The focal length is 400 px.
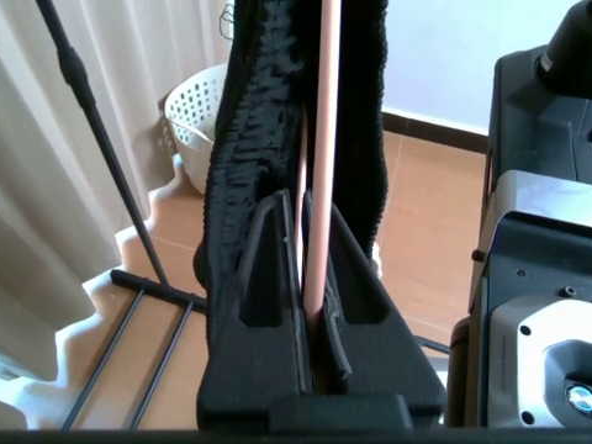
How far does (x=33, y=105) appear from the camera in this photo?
75.6 centimetres

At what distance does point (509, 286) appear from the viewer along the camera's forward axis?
340 mm

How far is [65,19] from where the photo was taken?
31.01 inches

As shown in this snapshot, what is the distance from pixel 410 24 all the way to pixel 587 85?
1140 mm

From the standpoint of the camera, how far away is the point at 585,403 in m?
0.280

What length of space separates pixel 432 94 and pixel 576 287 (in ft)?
4.594

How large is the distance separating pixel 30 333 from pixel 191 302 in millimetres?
437

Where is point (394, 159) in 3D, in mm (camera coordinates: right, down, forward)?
(393, -252, 1663)

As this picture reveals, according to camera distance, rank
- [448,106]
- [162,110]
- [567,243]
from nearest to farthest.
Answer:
[567,243] → [162,110] → [448,106]

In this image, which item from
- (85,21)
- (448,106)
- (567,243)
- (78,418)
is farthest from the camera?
(448,106)

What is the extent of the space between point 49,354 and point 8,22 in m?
0.828

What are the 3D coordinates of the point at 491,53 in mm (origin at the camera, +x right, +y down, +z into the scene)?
(661, -573, 1411)

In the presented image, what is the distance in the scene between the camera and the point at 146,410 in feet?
3.466

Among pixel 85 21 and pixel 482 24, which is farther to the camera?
pixel 482 24

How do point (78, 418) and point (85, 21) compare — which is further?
point (78, 418)

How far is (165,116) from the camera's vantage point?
1322 millimetres

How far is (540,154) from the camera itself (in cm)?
40.1

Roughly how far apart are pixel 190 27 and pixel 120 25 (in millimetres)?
396

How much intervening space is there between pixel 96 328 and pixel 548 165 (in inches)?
48.12

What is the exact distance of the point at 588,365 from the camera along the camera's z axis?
11.49 inches

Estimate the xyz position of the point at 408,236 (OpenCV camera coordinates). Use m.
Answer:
(0.393, 0.051, 1.445)

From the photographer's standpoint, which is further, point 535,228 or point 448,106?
point 448,106

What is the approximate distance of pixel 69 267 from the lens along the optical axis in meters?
1.096
